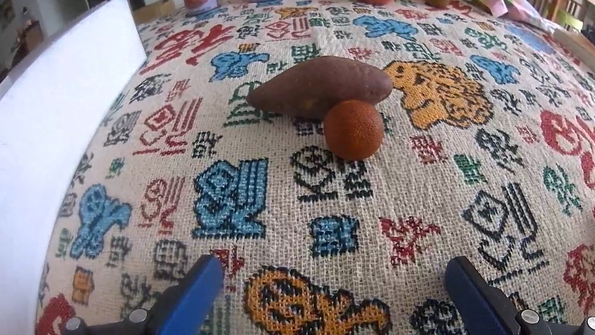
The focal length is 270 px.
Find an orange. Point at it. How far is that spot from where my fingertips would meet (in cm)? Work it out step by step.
Where the fingertips would meet: pixel (331, 251), depth ≈ 13.1 cm
Orange: pixel (353, 128), depth ≈ 13.0 cm
Ahead = object depth - fingertip depth = 13.0 - 13.1 = -0.1 cm
Right of the fingertips ≈ 1.1 cm
Down from the fingertips ≈ -6.1 cm
Straight-line distance = √(ahead² + right² + down²) = √((-0.1)² + 1.1² + (-6.1)²) = 6.2 cm
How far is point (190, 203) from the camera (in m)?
0.133
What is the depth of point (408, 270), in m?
0.112
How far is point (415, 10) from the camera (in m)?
0.320
